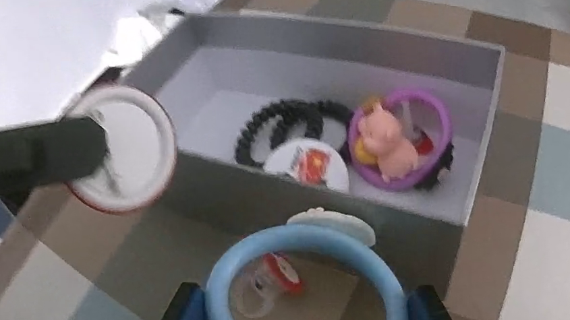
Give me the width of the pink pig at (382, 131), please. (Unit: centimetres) About 1.9 cm, judging by the image.
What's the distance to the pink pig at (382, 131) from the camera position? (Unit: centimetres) Approximately 18.8 cm.
